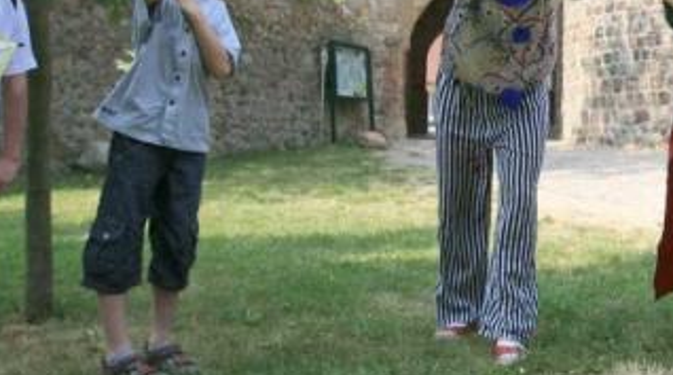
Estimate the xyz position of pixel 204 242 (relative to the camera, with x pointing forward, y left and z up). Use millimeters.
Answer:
(8443, 958, -398)

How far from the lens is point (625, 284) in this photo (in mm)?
6122

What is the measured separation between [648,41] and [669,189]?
44.9 feet

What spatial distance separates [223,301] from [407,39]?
16556 millimetres

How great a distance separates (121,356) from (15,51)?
3.62 feet

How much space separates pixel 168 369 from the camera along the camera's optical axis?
13.7ft

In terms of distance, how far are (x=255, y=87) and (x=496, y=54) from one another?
1412cm

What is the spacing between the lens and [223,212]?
10554 mm

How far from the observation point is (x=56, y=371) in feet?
14.3

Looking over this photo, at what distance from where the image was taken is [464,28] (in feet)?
14.7

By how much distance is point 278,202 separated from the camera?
11517 millimetres

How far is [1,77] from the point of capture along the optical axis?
3764mm

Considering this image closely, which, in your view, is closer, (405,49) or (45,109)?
(45,109)

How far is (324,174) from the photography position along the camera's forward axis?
568 inches

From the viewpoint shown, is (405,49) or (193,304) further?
(405,49)

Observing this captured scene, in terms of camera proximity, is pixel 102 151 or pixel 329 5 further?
pixel 329 5

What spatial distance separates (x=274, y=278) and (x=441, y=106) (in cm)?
215

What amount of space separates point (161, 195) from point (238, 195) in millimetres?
8071

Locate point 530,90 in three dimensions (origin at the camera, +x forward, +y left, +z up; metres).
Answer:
(4.55, -0.77, 0.39)

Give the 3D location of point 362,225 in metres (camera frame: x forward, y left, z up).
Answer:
(9.32, -0.22, -0.31)

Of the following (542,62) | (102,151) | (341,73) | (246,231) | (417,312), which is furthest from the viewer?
(341,73)

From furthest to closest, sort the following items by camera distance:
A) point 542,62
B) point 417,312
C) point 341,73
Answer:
1. point 341,73
2. point 417,312
3. point 542,62

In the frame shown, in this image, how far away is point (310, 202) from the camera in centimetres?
1142
